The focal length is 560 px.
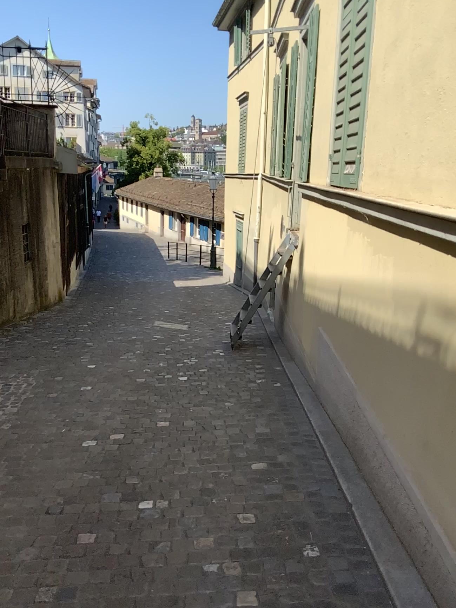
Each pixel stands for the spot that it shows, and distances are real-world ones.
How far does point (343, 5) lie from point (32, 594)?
12.7 feet

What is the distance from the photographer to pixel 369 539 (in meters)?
2.55

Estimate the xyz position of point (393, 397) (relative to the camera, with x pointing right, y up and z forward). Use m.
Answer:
(0.79, -0.45, 2.69)

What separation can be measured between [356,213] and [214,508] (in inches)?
76.0

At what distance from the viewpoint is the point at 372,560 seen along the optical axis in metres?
2.42

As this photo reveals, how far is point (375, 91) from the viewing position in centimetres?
324

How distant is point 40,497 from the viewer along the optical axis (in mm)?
3072

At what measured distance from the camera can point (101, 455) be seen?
361cm

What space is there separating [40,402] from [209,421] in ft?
5.00

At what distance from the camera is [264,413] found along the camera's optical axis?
446cm

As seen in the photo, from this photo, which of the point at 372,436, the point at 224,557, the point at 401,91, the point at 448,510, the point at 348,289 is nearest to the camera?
the point at 448,510

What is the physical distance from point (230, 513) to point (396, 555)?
2.74 feet

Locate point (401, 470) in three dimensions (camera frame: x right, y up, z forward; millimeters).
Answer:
(762, -735, 2484)

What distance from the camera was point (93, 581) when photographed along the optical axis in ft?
7.60

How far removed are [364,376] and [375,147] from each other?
130 cm

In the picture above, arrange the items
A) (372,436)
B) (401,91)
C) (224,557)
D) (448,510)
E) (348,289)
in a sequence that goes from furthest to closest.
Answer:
1. (348,289)
2. (372,436)
3. (401,91)
4. (224,557)
5. (448,510)

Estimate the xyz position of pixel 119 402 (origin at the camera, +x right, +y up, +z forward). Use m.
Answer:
(-0.91, -0.82, 4.71)

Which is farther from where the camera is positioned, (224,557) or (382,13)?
(382,13)

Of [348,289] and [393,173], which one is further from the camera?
[348,289]

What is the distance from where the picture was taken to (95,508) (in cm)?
293

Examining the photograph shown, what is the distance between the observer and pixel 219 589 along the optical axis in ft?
7.39

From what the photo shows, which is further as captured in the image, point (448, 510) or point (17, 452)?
point (17, 452)

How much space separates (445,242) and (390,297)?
693 millimetres
